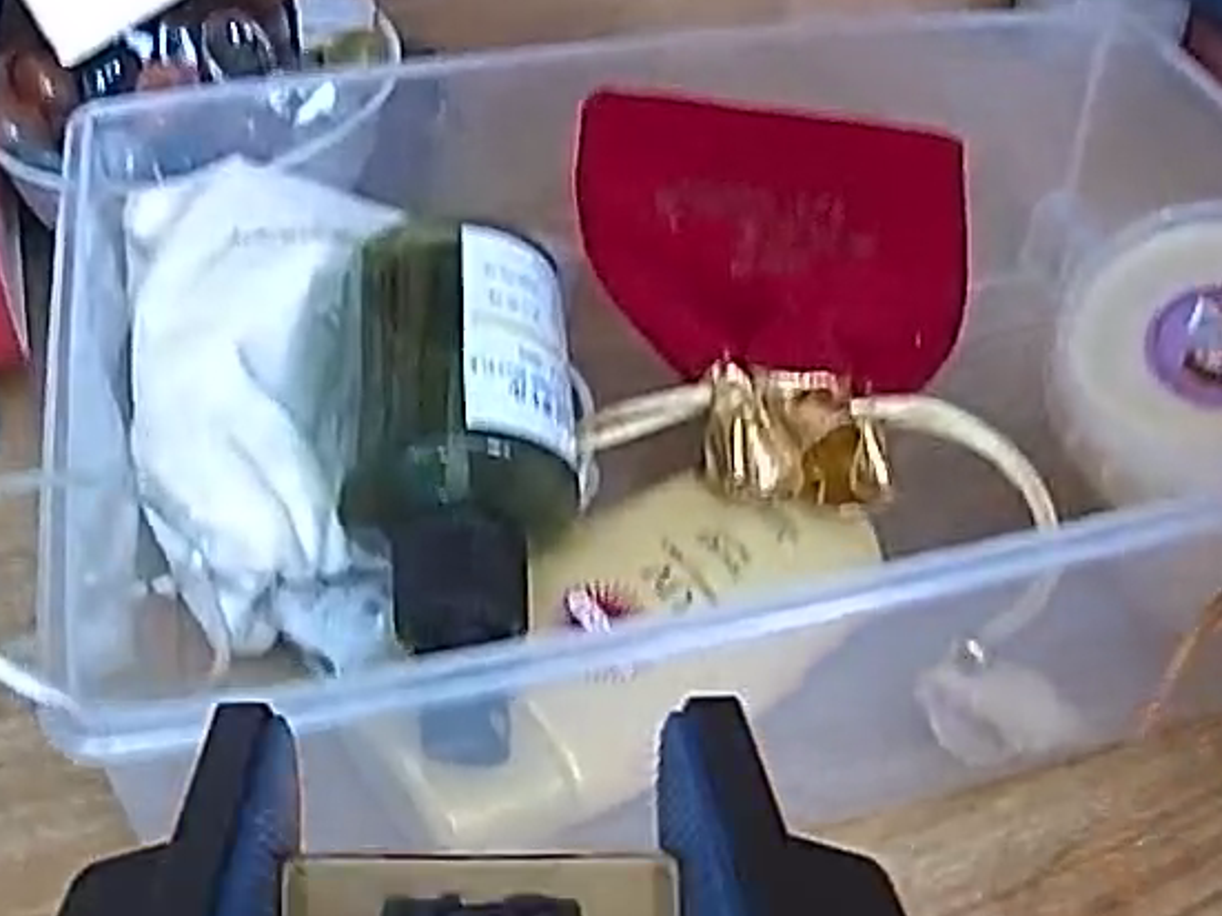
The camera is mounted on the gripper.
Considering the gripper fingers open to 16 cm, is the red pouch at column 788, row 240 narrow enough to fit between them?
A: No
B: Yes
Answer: B
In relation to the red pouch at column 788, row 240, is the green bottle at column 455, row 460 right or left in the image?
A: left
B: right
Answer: A
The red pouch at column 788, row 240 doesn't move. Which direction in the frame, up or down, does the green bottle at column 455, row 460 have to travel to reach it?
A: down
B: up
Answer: B
